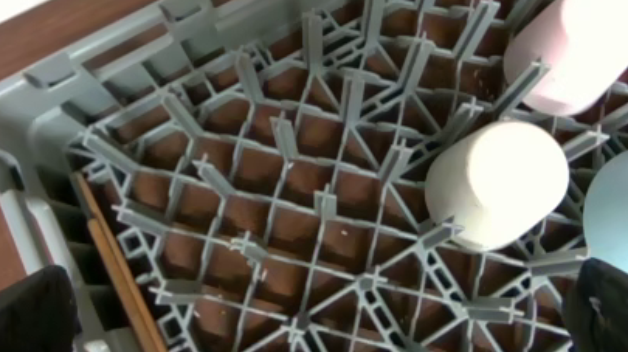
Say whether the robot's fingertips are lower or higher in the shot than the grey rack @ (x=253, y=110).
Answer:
lower
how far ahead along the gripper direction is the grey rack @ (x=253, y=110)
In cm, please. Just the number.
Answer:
29.1
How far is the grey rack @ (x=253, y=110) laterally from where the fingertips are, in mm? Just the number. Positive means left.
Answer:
+49
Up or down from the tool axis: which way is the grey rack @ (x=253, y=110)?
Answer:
down
